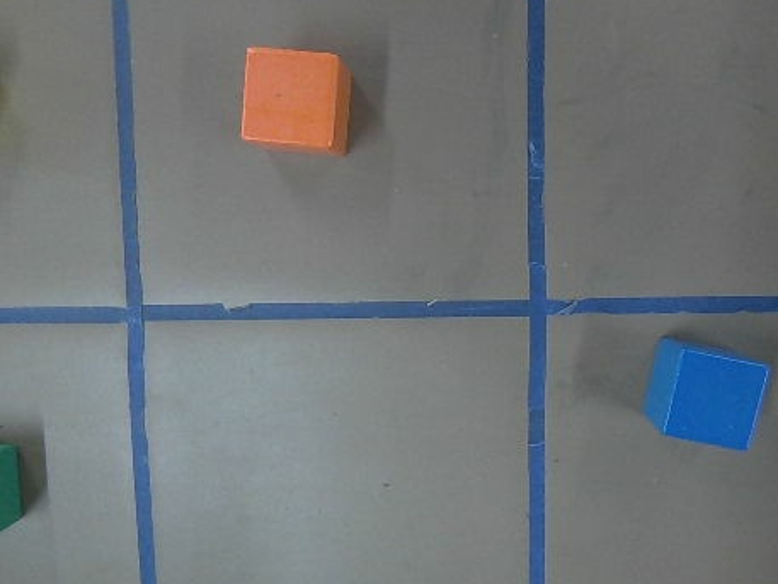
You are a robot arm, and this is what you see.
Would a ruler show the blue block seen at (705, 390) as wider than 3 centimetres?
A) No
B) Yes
B)
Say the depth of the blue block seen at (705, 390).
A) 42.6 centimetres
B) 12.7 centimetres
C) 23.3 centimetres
A)
